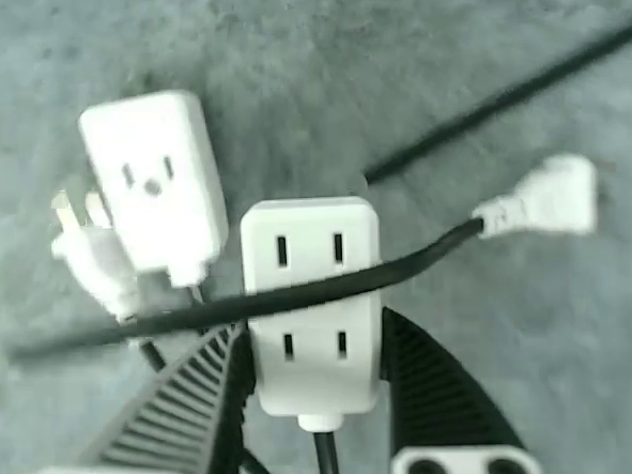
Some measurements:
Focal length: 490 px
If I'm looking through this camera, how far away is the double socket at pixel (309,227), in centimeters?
10.3
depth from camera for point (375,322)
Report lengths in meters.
0.108
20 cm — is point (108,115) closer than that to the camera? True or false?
true
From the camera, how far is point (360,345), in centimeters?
10.9
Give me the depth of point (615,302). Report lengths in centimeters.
16.1
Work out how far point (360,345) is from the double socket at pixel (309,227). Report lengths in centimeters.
2.9
